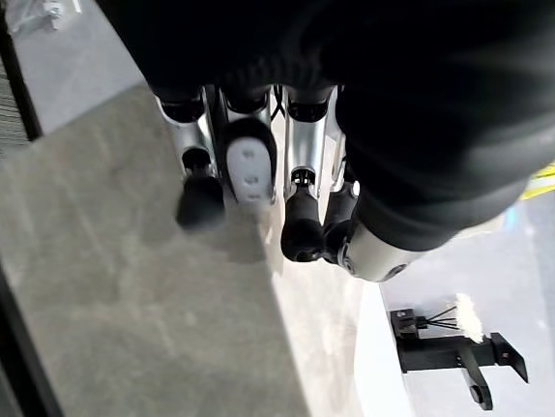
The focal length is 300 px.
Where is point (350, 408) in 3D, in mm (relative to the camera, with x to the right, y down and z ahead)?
(54, 150, 215)

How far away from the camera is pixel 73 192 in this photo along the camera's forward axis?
0.653 ft

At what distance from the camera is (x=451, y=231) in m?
0.071

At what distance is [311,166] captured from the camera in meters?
0.138

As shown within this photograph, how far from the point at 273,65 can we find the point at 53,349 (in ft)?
0.868

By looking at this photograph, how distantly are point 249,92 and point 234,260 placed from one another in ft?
0.295

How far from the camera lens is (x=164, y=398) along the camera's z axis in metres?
0.197

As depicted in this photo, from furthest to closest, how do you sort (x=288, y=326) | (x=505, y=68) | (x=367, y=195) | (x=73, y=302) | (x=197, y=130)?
(x=73, y=302) > (x=288, y=326) > (x=197, y=130) > (x=367, y=195) > (x=505, y=68)

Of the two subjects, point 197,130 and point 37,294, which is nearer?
point 197,130

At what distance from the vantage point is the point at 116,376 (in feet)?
0.682

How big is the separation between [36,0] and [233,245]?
3.008 ft

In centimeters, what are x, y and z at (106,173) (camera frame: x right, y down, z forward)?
(-10.2, -2.0, 18.9)

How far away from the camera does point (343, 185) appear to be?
0.427ft

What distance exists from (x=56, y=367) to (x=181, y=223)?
0.201 meters

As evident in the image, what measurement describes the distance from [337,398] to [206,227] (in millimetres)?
158

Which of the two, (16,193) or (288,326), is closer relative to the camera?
(288,326)

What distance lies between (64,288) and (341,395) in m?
0.207

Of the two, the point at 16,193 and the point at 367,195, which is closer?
the point at 367,195

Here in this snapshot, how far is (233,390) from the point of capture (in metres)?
0.178

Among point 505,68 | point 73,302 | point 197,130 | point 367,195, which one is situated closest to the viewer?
point 505,68

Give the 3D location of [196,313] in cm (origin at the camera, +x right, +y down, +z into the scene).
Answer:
(-4.9, 6.4, 18.0)

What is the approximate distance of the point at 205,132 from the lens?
4.63 inches

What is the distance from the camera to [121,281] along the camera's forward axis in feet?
0.646
